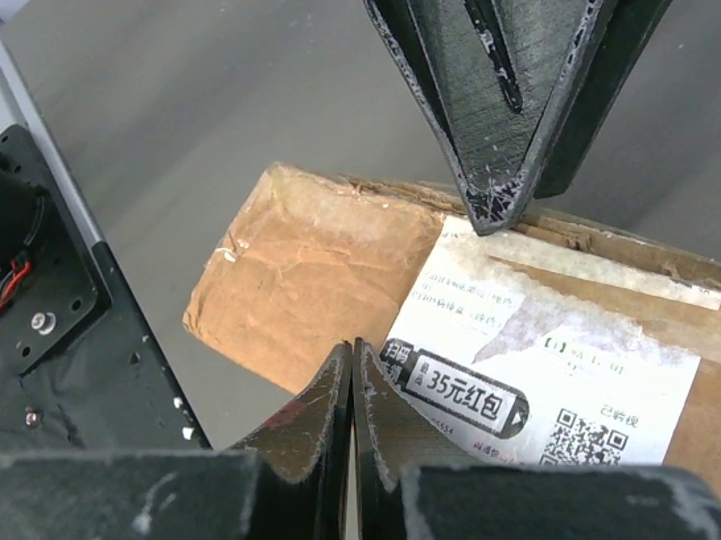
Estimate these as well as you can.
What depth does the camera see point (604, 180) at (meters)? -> About 0.218 meters.
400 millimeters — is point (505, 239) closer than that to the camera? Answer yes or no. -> yes
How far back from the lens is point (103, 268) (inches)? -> Close to 12.2 inches.
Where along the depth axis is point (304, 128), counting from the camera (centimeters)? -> About 29.3 centimeters from the camera.
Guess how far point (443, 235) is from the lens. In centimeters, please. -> Depth: 15.5 centimeters.
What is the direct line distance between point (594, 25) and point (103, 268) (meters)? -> About 0.288 meters.
